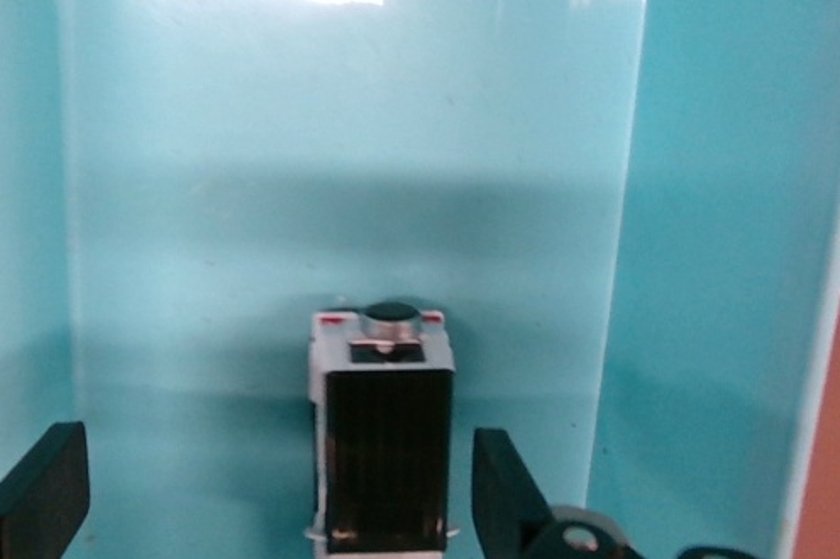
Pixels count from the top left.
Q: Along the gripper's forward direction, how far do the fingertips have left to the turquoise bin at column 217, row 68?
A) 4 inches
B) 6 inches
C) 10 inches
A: A)
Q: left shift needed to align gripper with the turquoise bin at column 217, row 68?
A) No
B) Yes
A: B)
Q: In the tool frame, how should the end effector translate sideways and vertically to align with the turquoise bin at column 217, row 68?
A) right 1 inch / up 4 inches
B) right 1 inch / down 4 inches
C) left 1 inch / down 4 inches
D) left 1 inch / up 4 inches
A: D)
